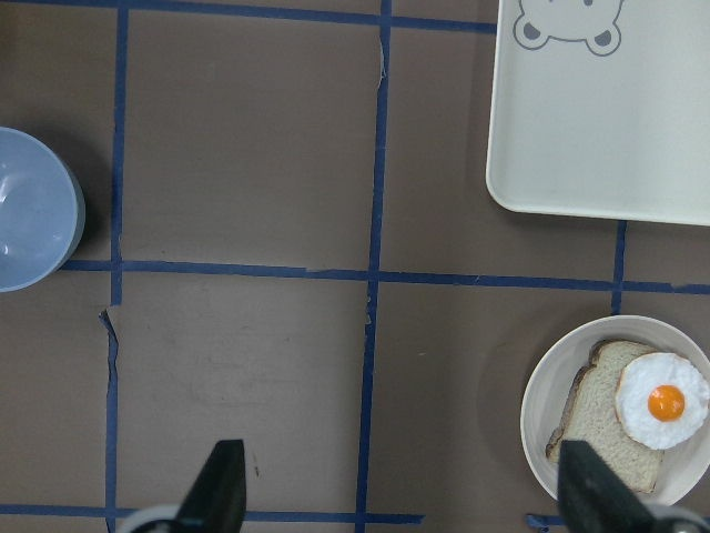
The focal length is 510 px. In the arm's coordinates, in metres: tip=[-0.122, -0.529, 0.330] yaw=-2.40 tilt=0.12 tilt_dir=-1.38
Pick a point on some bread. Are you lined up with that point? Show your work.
Bread: at (590, 421)
Spot straight below the gripper: (352, 324)
Error right in the image ≈ 0.223 m
Error up in the image ≈ -0.097 m
Image right, in the arm's axes = (cos(yaw), sin(yaw)) = (cos(-2.40), sin(-2.40)) = (-0.737, -0.675)
Image up, in the arm's axes = (-sin(yaw), cos(yaw)) = (0.675, -0.737)
Move = error right · image right + error up · image up = 0.223 · (-0.737, -0.675) + (-0.097) · (0.675, -0.737) = (-0.230, -0.079) m
New position = tip + move = (-0.122, -0.529) + (-0.230, -0.079) = (-0.352, -0.608) m
Distance to move = √((-0.230)² + (-0.079)²) = 0.243 m
Lined up (within 0.02 m)? 0.243 ≥ 0.02, so no
